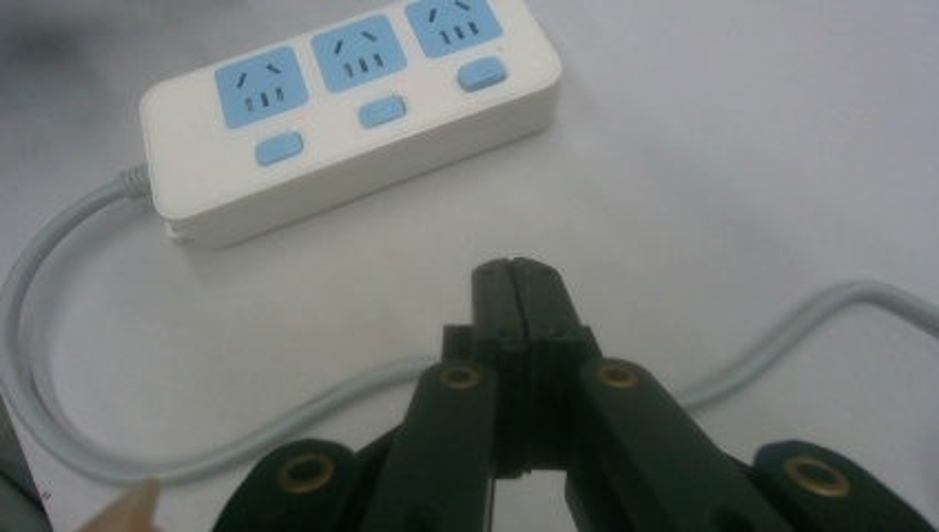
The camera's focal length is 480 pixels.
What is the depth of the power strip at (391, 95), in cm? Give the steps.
Real size ≈ 16.3 cm
Endpoints: (151, 178), (547, 43)
Apparent size = √((547 − 151)² + (178 − 43)²) = 418 px
Distance from the camera = focal length × real size ÷ apparent size = 480 × 16.3 ÷ 418 = 18.7 cm
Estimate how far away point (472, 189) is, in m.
0.21
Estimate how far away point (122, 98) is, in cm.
23.4
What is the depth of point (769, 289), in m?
0.18
